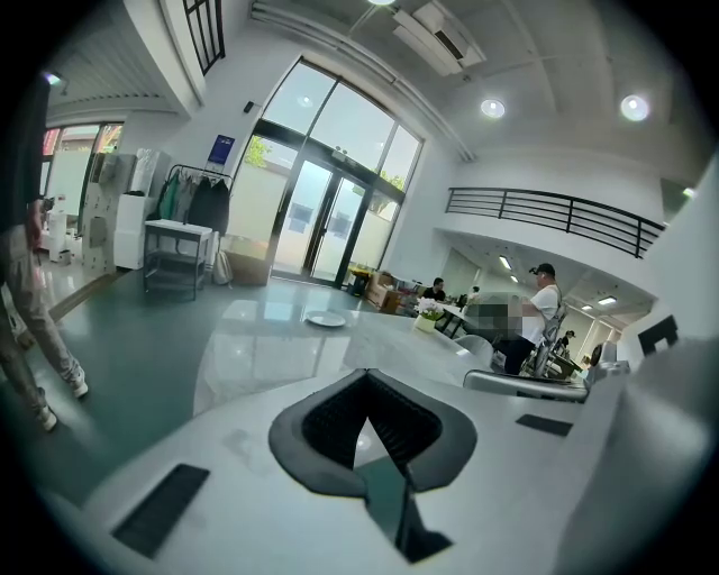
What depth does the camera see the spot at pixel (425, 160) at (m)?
around 3.490m
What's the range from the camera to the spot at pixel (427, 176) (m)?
around 3.701m
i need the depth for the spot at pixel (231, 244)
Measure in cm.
around 246.5cm
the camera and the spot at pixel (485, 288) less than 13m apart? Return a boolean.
true
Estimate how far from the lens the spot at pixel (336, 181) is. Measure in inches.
around 117.4in
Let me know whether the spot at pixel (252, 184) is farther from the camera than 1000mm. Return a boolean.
true
